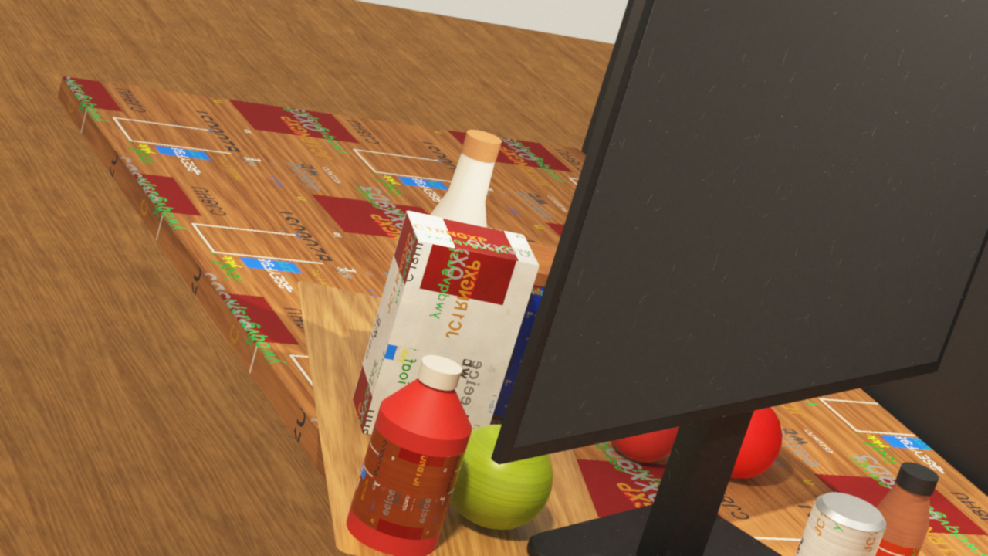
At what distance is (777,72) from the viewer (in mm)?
1502

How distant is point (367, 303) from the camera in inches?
82.01

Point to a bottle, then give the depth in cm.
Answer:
[907, 510], 169.5 cm

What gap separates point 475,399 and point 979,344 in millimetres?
567

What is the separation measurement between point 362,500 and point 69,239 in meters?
2.68

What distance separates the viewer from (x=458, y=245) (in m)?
1.76

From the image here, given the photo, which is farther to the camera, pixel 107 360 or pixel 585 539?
pixel 107 360

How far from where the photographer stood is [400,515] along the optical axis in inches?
63.62

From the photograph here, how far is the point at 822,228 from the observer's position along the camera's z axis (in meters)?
1.64

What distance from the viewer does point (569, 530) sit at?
172.7 centimetres

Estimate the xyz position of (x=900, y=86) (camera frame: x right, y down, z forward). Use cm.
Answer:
(29.6, -13.9, 163.3)

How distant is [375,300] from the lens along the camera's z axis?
209.6 cm

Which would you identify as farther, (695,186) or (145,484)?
(145,484)

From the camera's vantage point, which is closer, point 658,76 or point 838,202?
point 658,76

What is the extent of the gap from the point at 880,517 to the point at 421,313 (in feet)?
1.32

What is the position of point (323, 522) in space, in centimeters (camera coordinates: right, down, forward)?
(-26.1, 37.3, 342.3)

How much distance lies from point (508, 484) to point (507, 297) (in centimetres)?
17.9

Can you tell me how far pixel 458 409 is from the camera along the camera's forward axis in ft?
5.30
